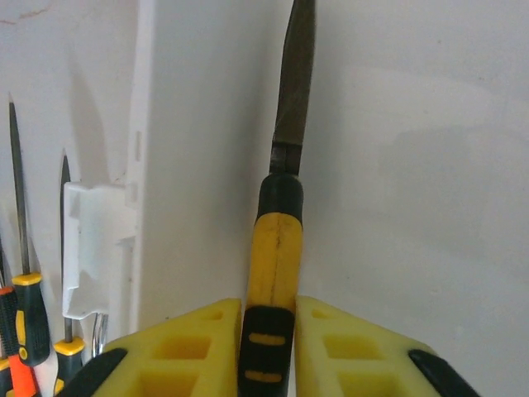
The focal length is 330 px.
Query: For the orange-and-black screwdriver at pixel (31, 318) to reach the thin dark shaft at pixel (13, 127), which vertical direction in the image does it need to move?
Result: up
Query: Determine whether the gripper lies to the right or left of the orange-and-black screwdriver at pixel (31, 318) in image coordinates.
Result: right
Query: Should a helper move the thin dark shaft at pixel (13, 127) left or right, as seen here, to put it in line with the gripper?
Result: right
